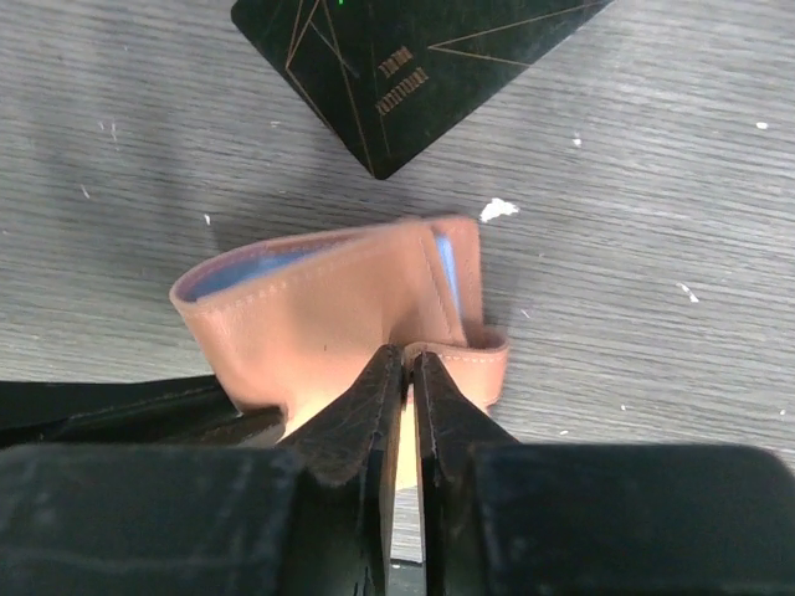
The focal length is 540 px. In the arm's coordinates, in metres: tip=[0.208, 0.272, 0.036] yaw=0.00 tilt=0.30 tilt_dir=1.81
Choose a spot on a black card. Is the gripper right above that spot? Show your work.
Black card: at (393, 65)
Spot straight below the gripper: (405, 360)
Offset right in the picture ≈ -0.004 m
Offset up in the picture ≈ 0.073 m
Picture right, in the arm's axes = (cos(yaw), sin(yaw)) = (cos(0.00), sin(0.00)) = (1.000, 0.000)
Picture up, in the arm's axes = (-sin(yaw), cos(yaw)) = (0.000, 1.000)
Move = offset right · picture right + offset up · picture up = -0.004 · (1.000, 0.000) + 0.073 · (0.000, 1.000) = (-0.004, 0.073) m
Goal = tip + move = (0.208, 0.272) + (-0.004, 0.073) = (0.204, 0.345) m
Length of the move = √((-0.004)² + 0.073²) = 0.073 m
Lined up (within 0.02 m)? 0.073 ≥ 0.02, so no
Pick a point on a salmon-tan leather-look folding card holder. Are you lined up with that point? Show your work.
Salmon-tan leather-look folding card holder: at (295, 304)
Spot straight below the gripper: (405, 360)
Offset right in the picture ≈ -0.029 m
Offset up in the picture ≈ 0.017 m
Picture right, in the arm's axes = (cos(yaw), sin(yaw)) = (cos(0.00), sin(0.00)) = (1.000, 0.000)
Picture up, in the arm's axes = (-sin(yaw), cos(yaw)) = (0.000, 1.000)
Move = offset right · picture right + offset up · picture up = -0.029 · (1.000, 0.000) + 0.017 · (0.000, 1.000) = (-0.029, 0.017) m
Goal = tip + move = (0.208, 0.272) + (-0.029, 0.017) = (0.179, 0.289) m
Length of the move = √((-0.029)² + 0.017²) = 0.034 m
Lined up (within 0.02 m)? 0.034 ≥ 0.02, so no
